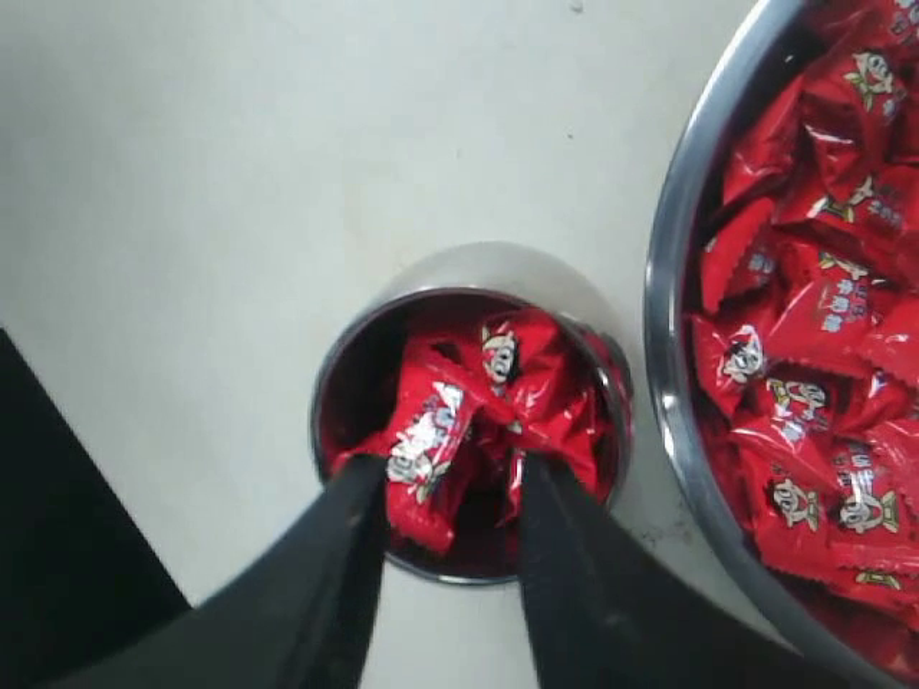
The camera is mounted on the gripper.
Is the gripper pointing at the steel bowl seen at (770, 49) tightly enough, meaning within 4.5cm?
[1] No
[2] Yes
1
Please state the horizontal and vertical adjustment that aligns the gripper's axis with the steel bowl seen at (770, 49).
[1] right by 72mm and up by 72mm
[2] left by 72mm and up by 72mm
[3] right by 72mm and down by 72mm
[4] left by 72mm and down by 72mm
1
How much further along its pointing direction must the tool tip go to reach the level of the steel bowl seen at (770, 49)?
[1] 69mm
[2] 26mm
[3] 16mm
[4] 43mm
1
